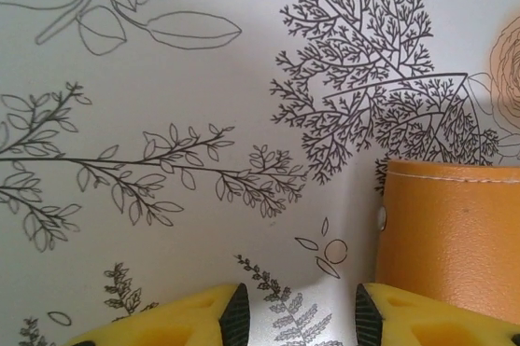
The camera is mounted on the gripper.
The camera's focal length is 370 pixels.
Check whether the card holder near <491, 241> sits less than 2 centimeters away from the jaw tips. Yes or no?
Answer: no
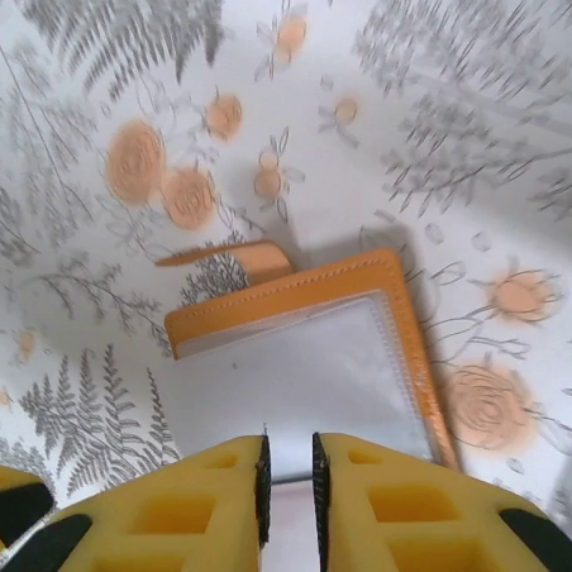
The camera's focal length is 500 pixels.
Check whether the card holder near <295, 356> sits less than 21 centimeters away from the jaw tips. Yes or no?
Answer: yes
